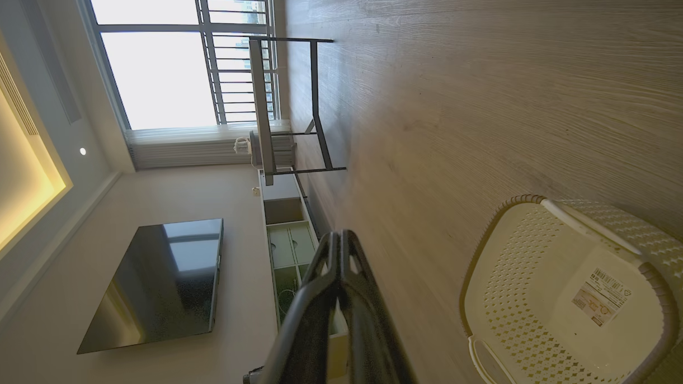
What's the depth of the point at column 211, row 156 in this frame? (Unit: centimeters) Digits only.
353.5
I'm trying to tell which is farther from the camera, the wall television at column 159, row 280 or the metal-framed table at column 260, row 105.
wall television
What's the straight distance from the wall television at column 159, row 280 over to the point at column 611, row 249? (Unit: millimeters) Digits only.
2263
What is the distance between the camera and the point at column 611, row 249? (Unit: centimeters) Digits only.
28.4
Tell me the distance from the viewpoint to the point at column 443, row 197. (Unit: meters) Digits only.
0.763
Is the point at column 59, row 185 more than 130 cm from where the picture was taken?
yes
